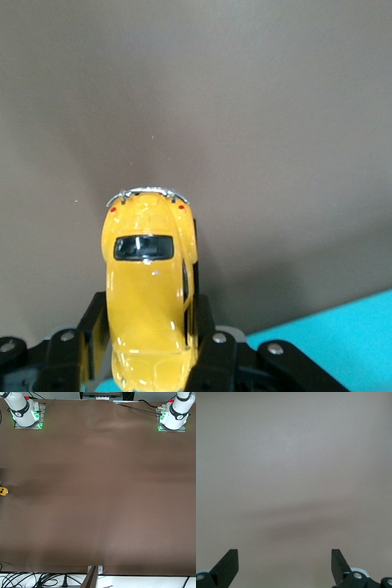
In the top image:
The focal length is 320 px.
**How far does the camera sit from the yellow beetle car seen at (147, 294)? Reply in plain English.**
Somewhere near 13.8 centimeters.

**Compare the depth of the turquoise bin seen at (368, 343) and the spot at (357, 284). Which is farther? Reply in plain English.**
The spot at (357, 284) is farther.

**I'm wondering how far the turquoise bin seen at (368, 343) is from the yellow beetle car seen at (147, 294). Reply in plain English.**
Straight line: 14.4 centimeters.

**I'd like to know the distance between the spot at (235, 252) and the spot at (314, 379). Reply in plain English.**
Roughly 15.5 centimeters.

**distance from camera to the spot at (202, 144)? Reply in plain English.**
Depth: 23.6 centimeters.

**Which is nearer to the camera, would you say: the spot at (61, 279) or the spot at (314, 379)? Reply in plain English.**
The spot at (314, 379) is nearer.

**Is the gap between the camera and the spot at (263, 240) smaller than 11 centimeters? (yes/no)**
No.

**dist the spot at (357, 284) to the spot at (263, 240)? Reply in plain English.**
I'd say 7.7 centimeters.

